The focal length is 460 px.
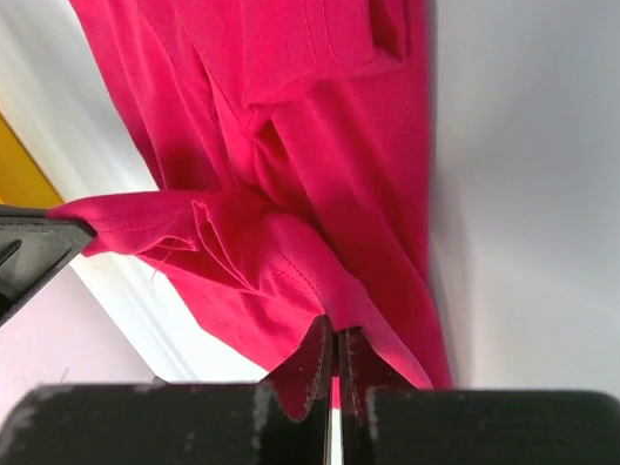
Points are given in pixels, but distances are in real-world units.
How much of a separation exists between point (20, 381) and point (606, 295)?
3.066 feet

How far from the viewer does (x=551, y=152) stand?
13.4 cm

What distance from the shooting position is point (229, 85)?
18.7 cm

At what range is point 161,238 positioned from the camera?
0.25 m

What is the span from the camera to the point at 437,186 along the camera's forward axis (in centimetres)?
17.1

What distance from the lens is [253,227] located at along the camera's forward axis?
204 millimetres

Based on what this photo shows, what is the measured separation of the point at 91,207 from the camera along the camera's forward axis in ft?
0.85

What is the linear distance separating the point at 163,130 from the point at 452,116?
166 millimetres

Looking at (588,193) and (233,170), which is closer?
(588,193)

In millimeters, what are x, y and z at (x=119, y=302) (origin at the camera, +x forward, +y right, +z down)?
(766, -312, 115)

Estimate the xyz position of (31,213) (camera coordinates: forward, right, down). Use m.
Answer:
(0.264, -0.155, -0.011)

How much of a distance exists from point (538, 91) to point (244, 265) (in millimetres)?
136

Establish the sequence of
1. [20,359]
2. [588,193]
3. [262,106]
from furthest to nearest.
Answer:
[20,359] → [262,106] → [588,193]

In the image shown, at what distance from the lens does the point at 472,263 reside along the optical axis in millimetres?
182

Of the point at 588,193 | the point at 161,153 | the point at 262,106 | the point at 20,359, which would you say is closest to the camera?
the point at 588,193

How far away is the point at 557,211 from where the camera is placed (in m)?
0.14

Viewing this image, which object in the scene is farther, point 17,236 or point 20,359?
point 20,359

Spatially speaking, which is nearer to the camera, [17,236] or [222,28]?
[222,28]

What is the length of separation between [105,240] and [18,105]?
291mm

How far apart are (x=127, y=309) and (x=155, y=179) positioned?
52.6cm

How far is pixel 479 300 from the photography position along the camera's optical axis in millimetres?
192

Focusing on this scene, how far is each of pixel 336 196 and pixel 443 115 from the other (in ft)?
0.17

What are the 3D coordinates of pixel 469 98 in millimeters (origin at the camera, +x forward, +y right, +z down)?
(142, 50, -42)
